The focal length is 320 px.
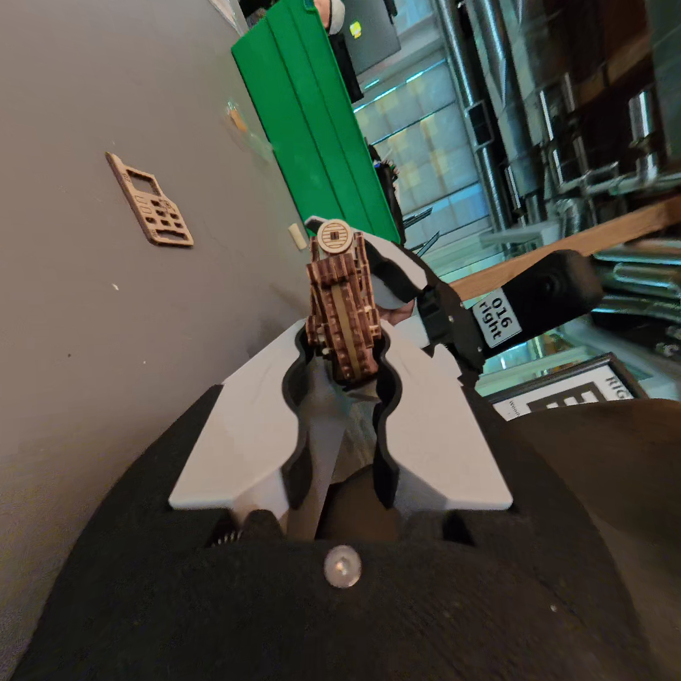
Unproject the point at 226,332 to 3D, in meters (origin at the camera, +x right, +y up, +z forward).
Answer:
(-0.060, 0.003, 0.170)

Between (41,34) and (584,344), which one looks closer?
(41,34)

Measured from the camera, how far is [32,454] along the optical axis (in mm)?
78

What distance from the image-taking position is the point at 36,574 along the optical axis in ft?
0.23

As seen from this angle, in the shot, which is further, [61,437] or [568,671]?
[61,437]

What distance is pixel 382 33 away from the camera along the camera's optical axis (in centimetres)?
435.5

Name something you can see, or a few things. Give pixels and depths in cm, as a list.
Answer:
- green bin [309,135]: 37.0 cm

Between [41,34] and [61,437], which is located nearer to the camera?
[61,437]

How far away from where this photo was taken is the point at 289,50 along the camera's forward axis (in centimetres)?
35.3

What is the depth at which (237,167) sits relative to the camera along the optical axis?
0.874 feet

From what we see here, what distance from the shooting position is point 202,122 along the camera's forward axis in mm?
234

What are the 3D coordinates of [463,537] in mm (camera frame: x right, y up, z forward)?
(24, -39, 60)

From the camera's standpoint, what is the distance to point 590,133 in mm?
3381

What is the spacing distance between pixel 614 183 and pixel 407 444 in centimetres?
366.2

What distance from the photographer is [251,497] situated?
0.06 m

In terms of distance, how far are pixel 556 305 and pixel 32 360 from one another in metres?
0.25

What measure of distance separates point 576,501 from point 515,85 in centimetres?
545.8

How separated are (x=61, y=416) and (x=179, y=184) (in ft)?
0.46
